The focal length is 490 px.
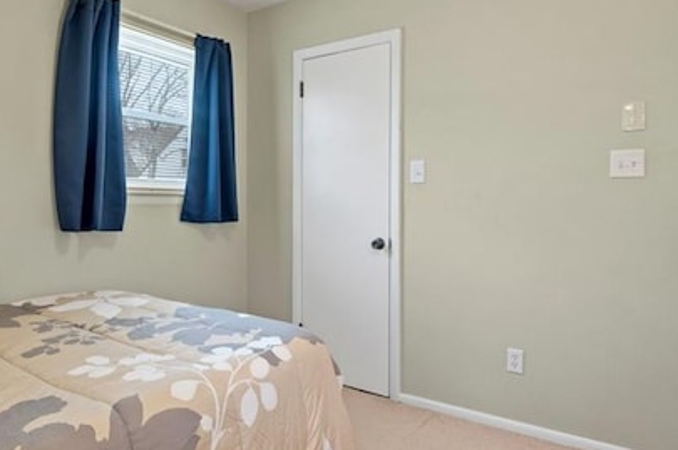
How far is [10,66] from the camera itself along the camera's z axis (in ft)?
6.64

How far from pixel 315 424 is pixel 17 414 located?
81cm

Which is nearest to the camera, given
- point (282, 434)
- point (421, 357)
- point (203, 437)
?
point (203, 437)

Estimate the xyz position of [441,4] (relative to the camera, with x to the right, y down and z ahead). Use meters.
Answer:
(0.53, -1.19, 2.69)

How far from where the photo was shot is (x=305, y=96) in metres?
3.15

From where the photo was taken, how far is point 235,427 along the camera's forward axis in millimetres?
1208

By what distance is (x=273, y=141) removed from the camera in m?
3.29

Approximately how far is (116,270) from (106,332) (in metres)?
1.02

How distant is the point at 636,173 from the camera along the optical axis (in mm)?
2265

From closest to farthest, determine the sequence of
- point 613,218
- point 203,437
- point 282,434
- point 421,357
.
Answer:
1. point 203,437
2. point 282,434
3. point 613,218
4. point 421,357

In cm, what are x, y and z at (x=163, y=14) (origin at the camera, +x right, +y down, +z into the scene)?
(-104, -124, 274)

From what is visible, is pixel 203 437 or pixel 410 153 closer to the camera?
pixel 203 437

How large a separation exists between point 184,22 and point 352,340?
2212 mm

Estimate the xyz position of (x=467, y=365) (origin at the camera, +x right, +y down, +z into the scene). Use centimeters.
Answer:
(66, 74, 268)

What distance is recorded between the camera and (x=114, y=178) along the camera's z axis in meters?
2.39

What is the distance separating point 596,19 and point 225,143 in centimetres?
207

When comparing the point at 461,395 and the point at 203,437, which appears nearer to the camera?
the point at 203,437

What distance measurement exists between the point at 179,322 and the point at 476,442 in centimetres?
155

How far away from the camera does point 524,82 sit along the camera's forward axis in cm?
250

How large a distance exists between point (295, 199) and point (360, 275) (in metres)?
0.66

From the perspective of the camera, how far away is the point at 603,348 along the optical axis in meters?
2.37

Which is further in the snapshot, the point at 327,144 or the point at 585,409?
the point at 327,144

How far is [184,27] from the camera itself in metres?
2.89
